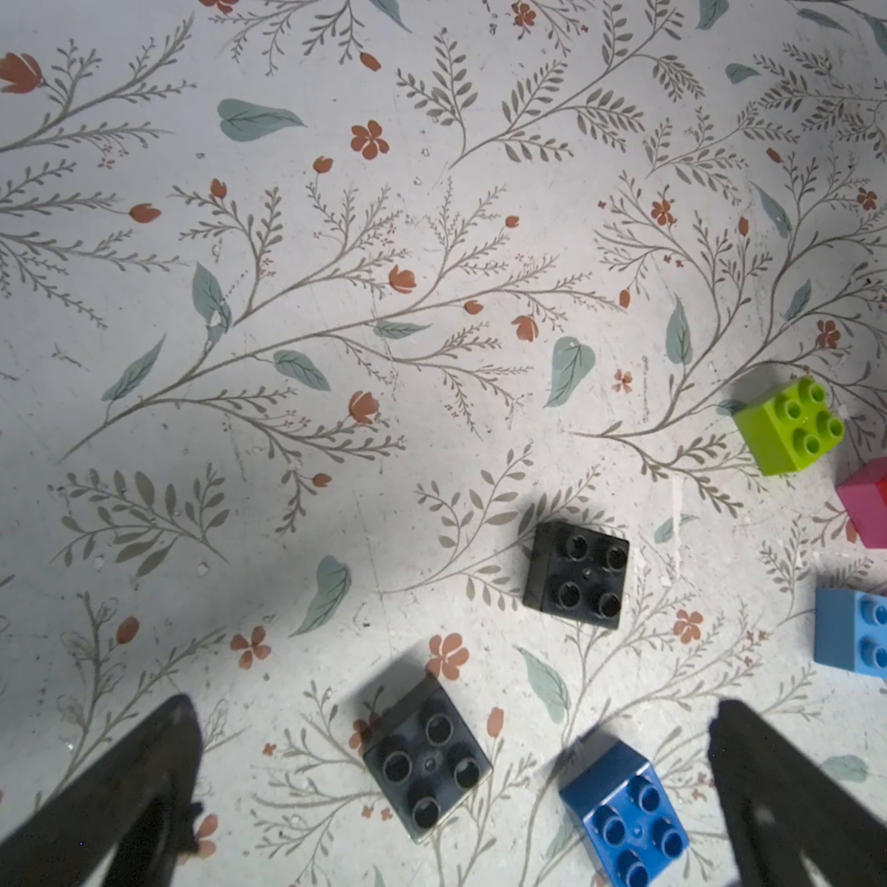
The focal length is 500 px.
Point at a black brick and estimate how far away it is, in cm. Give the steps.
Pixel: (425, 755)
Endpoints: (380, 786), (468, 729)
Apparent size = sqrt((468 - 380)**2 + (786 - 729)**2) = 105 px
Physical size ~ 3.1 cm
Depth = focal length * physical size / apparent size = 500 * 3.1 / 105 = 14.8 cm
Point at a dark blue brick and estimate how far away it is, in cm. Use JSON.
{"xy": [627, 815], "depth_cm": 17.2}
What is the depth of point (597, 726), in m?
0.194
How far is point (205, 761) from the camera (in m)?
0.161
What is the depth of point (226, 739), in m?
0.163
